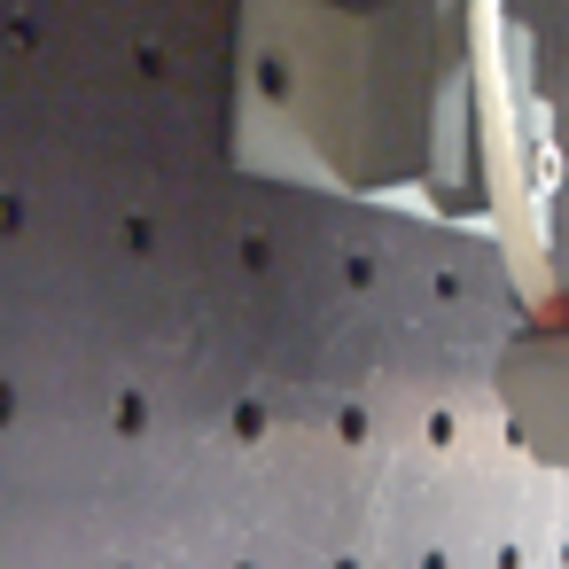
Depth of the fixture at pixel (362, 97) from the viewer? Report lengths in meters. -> 0.168
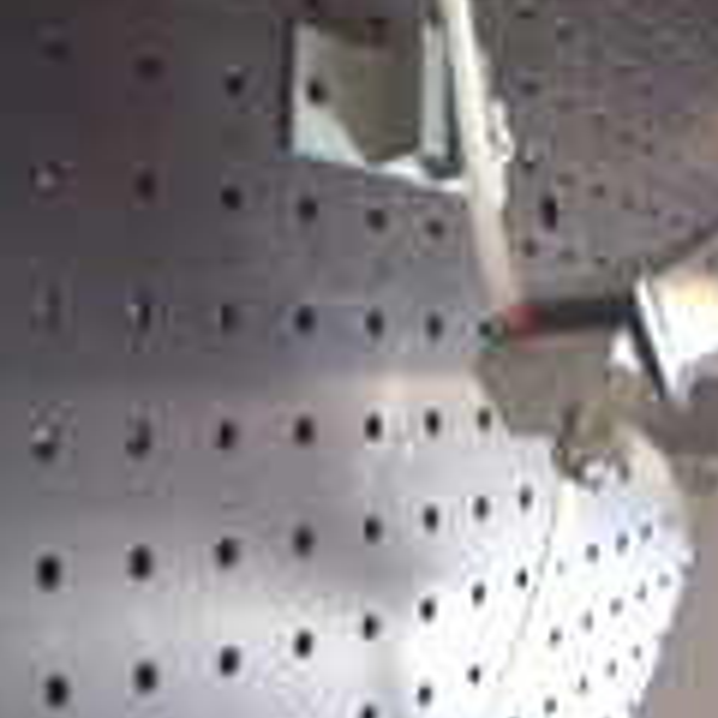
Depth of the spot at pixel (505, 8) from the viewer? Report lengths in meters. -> 0.227
